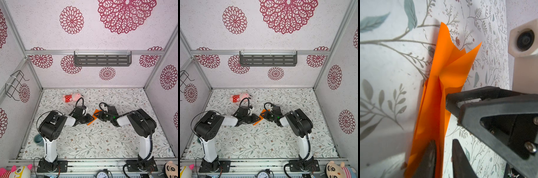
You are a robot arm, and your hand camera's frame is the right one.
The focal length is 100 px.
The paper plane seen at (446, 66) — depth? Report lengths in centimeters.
11.2
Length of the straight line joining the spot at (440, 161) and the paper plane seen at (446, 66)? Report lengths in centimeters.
8.5
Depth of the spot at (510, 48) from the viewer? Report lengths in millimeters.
126
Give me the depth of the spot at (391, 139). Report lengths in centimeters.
6.9
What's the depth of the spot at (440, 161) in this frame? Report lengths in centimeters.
8.1
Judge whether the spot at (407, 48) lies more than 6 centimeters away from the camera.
Yes
